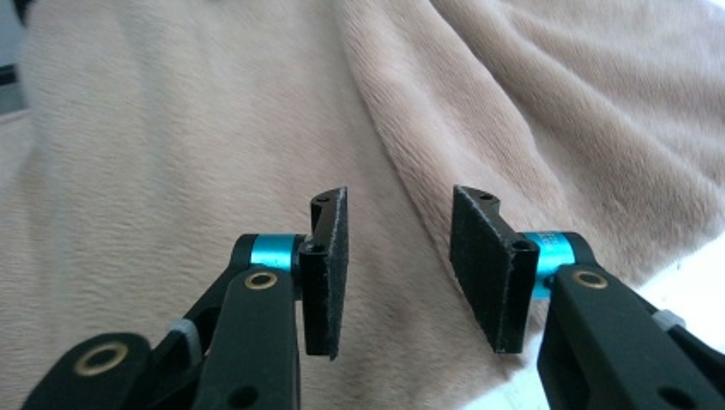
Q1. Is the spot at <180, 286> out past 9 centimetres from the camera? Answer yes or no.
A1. yes

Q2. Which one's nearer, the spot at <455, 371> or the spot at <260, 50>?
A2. the spot at <455, 371>

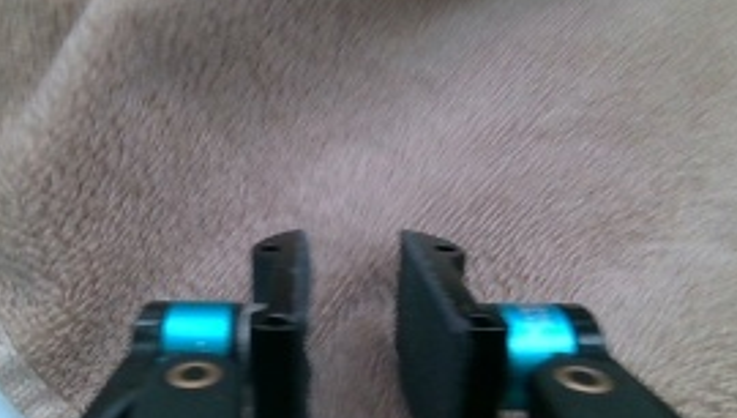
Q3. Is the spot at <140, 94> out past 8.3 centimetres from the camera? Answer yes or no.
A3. yes

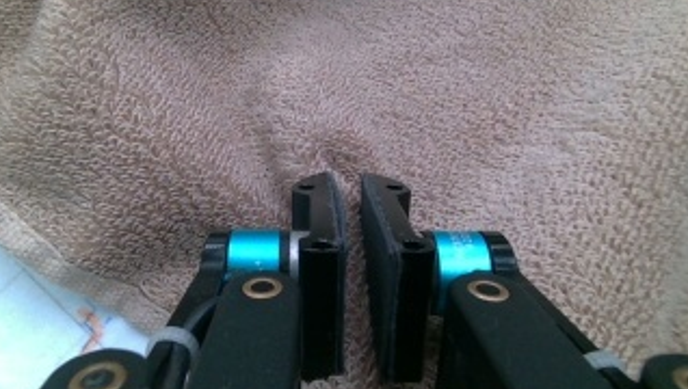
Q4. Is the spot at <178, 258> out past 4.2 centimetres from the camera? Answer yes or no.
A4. yes

